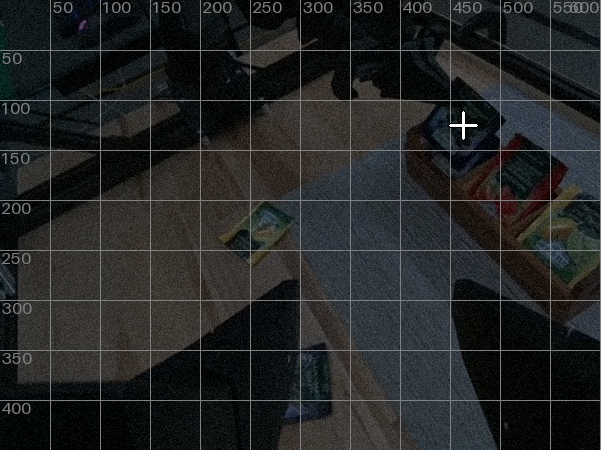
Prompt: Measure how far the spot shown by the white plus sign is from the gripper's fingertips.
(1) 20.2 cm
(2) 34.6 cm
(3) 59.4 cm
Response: (2) 34.6 cm

